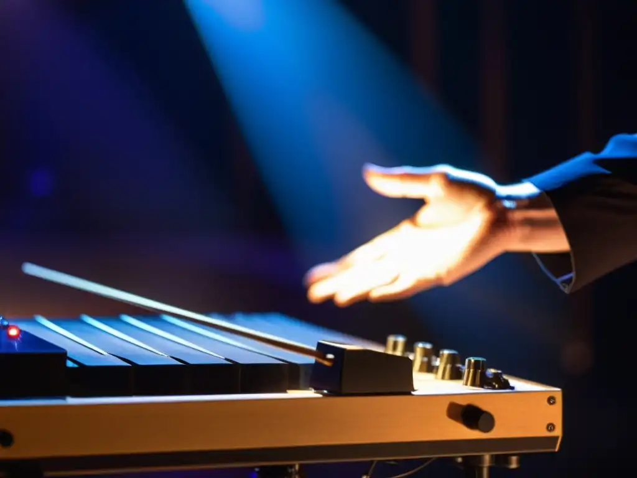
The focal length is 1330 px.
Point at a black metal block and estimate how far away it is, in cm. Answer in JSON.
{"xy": [361, 371], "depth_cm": 99.0}
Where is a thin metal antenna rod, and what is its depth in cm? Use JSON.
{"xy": [170, 310], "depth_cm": 104.0}
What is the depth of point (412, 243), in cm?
124.7
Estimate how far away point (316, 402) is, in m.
0.97
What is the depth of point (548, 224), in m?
1.16
